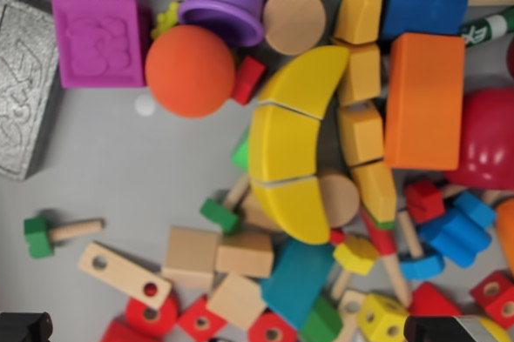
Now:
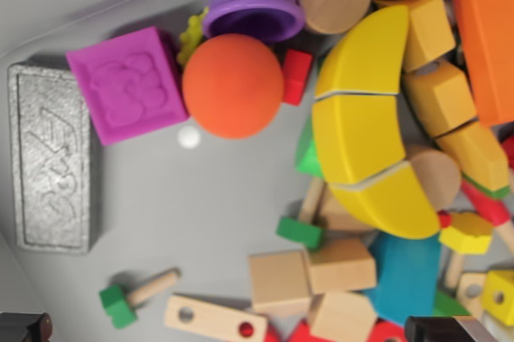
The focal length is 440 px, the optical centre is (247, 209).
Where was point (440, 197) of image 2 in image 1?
[337, 215]
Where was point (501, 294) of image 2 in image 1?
[372, 314]
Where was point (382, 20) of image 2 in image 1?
[324, 55]
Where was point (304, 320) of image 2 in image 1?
[205, 295]
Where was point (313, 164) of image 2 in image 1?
[243, 159]
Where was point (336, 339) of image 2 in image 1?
[227, 318]
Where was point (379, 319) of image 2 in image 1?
[267, 309]
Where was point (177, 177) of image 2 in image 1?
[125, 137]
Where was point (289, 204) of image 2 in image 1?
[218, 191]
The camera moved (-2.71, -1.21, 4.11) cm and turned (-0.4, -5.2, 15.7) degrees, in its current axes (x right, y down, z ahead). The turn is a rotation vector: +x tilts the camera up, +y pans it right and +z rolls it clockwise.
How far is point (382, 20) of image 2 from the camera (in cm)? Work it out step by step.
Same point in image 1: (324, 55)
Lens distortion: small
Corrected for the turn = (324, 55) rotated by (0.4, 5.2, -15.7) degrees = (319, 28)
Disparity in x = 319 - 382 = -63 px
Pixels from centre = 319 - 247 = 72 px
Depth = (focal length * move right - pixels from centre * move ahead) / disparity = (440 * (-2.71) - 72 * 4.11) / (-63) = (-1192.4 - 295.92) / (-63) = -1488.32 / (-63) = 23.6 cm
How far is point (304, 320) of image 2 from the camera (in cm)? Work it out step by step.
Same point in image 1: (205, 295)
Lens distortion: small
Corrected for the turn = (205, 295) rotated by (0.4, 5.2, -15.7) degrees = (269, 294)
Disparity in x = 269 - 304 = -35 px
Pixels from centre = 269 - 247 = 22 px
Depth = (focal length * move right - pixels from centre * move ahead) / disparity = (440 * (-2.71) - 22 * 4.11) / (-35) = (-1192.4 - 90.42) / (-35) = -1282.82 / (-35) = 36.7 cm
